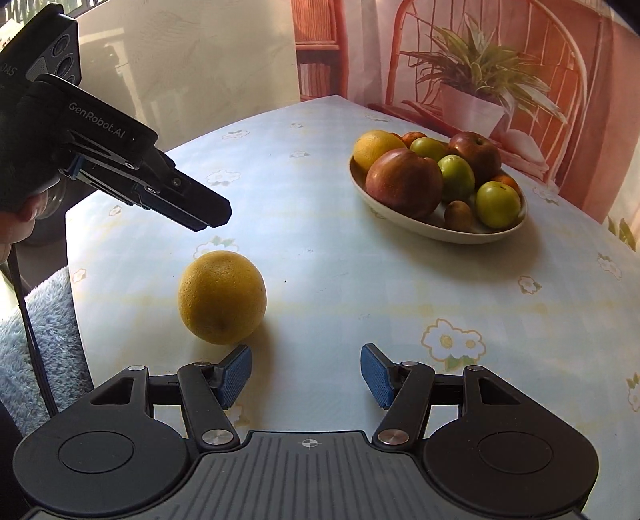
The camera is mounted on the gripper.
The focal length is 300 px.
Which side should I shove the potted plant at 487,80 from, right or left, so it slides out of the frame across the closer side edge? left
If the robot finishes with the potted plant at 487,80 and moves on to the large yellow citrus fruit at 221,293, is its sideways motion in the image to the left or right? left
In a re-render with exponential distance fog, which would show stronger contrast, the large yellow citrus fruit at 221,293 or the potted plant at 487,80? the large yellow citrus fruit
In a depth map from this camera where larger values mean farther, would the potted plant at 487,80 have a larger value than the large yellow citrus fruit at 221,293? yes
